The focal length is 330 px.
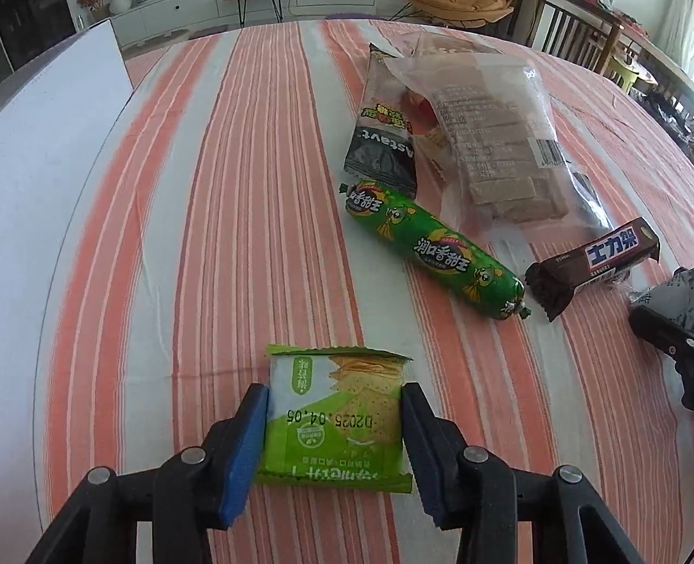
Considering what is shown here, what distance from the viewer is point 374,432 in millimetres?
97

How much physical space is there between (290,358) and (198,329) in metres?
0.050

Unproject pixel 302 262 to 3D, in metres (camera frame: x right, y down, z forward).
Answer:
(-0.021, -0.009, 0.156)

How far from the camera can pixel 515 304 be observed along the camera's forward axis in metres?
0.133

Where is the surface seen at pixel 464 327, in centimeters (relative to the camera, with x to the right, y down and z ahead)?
(5.3, 2.0, 14.3)

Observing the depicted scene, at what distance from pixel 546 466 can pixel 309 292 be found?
13.6 centimetres

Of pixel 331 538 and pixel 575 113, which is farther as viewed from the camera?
pixel 575 113

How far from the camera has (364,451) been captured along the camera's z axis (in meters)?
0.094

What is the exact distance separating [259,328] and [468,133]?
14.7 cm

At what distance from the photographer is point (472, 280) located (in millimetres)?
136

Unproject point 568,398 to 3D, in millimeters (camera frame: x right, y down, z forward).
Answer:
(108, 54, 126)

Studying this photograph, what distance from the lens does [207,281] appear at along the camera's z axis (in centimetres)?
14.9

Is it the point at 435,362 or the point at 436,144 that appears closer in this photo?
the point at 435,362

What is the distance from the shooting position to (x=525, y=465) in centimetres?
11.1

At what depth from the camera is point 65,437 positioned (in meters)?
0.102

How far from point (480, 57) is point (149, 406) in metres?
0.282

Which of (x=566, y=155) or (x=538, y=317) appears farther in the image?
(x=566, y=155)

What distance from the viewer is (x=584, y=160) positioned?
230mm

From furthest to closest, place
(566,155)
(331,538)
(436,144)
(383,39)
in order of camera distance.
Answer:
(383,39) → (566,155) → (436,144) → (331,538)

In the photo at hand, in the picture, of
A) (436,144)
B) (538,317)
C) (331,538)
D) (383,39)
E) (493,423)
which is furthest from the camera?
(383,39)

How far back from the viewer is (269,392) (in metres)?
0.110

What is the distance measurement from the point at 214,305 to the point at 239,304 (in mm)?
12

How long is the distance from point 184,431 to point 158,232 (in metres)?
0.110
